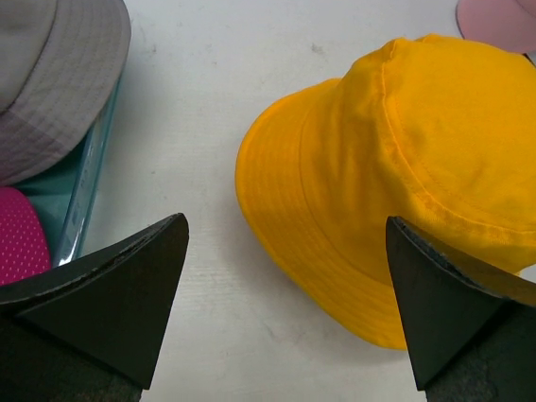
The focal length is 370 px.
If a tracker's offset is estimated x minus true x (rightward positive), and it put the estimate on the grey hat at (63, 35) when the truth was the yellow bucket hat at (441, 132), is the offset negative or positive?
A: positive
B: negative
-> B
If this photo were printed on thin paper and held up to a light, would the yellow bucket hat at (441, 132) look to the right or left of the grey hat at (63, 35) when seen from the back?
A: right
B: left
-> B
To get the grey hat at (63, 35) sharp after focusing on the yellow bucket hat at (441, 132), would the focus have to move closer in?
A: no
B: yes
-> A
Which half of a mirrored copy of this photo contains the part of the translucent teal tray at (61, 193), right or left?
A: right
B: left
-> A
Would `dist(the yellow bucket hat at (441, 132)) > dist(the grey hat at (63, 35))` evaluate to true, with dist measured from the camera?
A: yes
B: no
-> B
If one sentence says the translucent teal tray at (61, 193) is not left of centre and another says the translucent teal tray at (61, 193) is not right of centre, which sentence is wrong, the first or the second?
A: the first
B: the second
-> A
